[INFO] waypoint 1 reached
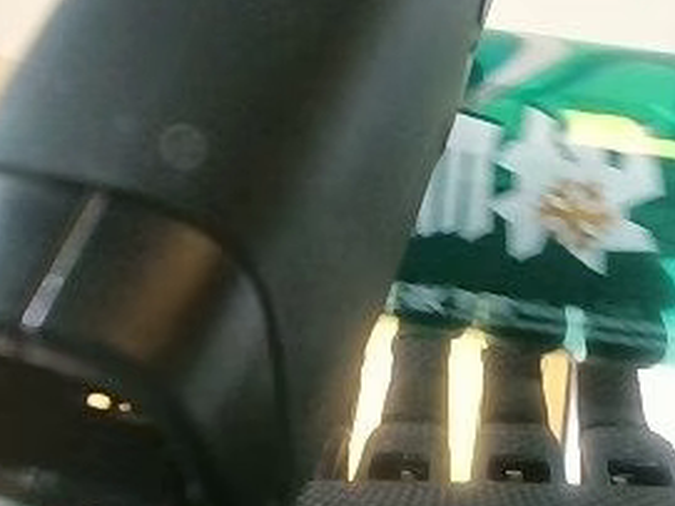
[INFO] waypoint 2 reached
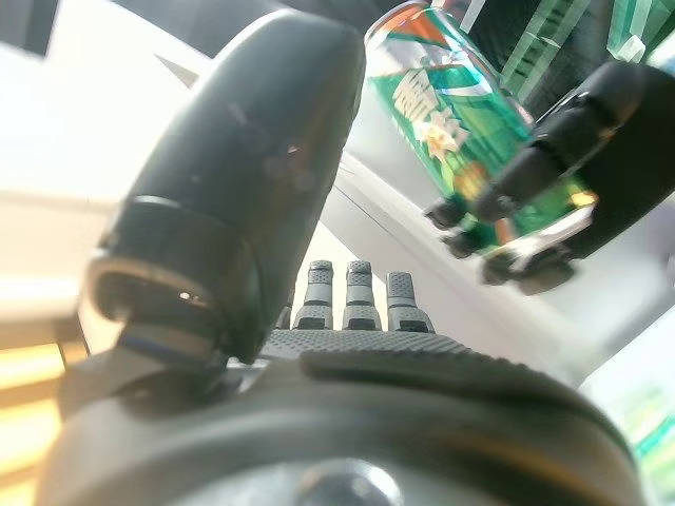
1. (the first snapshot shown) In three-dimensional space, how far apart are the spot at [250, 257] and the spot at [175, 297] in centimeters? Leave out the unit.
0.5
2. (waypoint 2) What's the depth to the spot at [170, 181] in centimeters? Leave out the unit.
4.5
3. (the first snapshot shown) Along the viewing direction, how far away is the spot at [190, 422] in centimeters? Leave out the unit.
4.6
